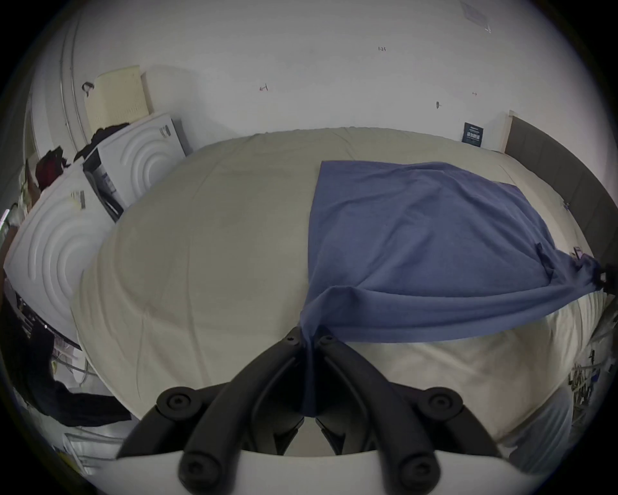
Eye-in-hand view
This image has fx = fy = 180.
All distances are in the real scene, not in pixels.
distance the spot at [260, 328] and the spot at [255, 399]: about 15.1 cm
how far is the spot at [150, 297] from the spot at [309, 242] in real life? about 27.9 cm
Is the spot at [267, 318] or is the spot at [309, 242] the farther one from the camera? the spot at [309, 242]
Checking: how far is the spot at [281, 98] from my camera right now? about 80.0 cm
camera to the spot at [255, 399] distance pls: about 4.7 cm
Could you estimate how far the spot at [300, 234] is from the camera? about 28.0 cm
